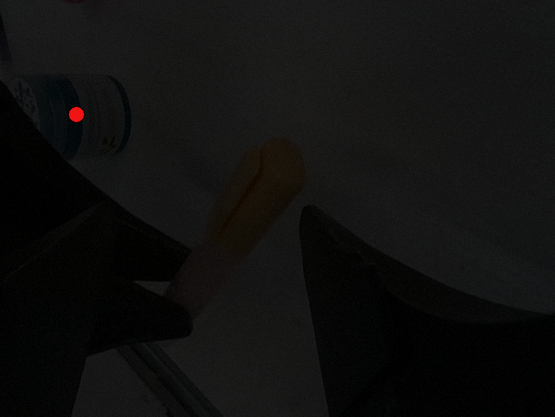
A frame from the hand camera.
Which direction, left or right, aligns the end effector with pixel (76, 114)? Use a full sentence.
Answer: To center on pixel (76, 114), the arm must translate left.
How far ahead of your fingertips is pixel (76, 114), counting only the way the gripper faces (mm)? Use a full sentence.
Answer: The approach depth from the fingertips to pixel (76, 114) is about 141 mm.
